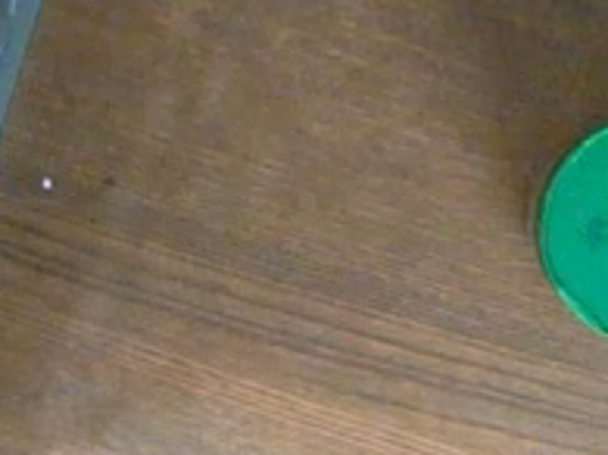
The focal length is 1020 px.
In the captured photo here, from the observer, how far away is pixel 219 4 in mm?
377

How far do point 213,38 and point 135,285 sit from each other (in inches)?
3.63

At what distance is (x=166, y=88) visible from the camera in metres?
0.381

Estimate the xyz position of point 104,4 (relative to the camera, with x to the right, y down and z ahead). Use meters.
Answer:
(-0.068, -0.080, 0.385)

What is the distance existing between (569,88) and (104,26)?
0.167 meters

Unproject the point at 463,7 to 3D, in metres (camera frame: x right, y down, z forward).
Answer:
(0.057, -0.079, 0.360)

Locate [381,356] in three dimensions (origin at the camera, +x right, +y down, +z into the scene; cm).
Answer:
(2.9, 4.6, 36.9)

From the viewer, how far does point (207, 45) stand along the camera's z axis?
0.378 m

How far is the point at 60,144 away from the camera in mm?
389

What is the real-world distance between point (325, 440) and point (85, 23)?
0.172m

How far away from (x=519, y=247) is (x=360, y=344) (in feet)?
0.219

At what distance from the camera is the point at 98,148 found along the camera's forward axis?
38.6 cm

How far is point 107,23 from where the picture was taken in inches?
15.14

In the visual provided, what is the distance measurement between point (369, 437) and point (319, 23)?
15.0cm

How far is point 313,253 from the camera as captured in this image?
0.373 meters

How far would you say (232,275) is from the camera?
1.242 feet

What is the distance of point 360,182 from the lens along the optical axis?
1.210ft

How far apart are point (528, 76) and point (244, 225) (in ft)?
0.377
